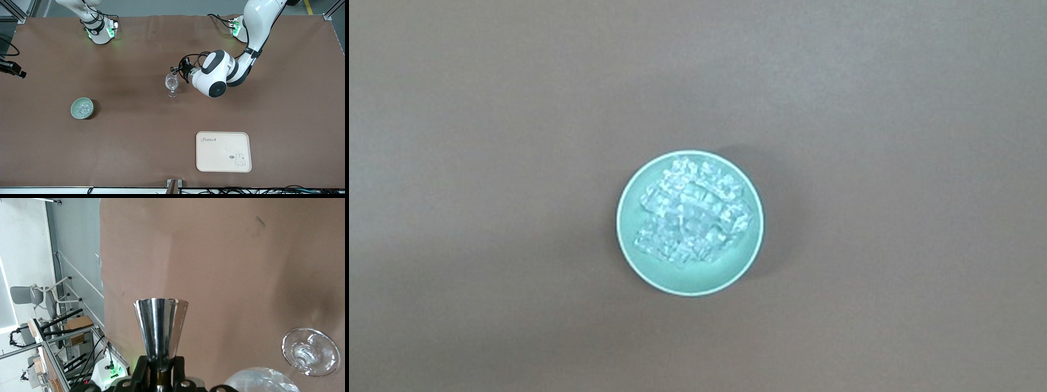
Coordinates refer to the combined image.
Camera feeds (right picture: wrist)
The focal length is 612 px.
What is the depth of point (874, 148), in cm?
58.9
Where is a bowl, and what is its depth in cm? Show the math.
Position in the image: (751, 243)
Edge pixels: (617, 224), (764, 224)
Apparent span = 764 - 617 = 147 px
Real span ~ 13.9 cm
Distance from the camera = focal length * real span / apparent span = 612 * 13.9 / 147 = 57.9 cm
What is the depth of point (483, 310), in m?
0.648
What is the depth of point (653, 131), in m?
0.598
